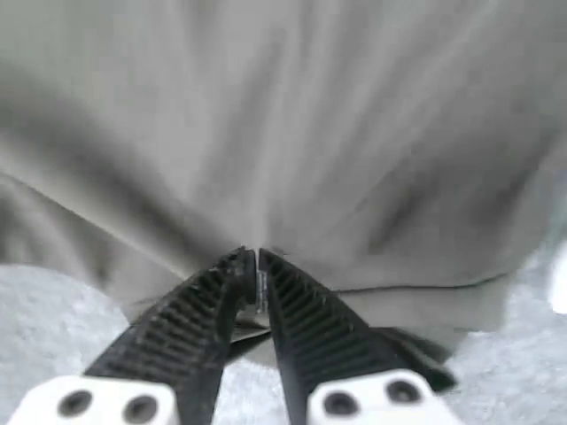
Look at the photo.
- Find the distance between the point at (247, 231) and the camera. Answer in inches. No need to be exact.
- It's roughly 6 in from the lens.
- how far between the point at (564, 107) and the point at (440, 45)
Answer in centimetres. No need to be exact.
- Around 4 cm, point to point.
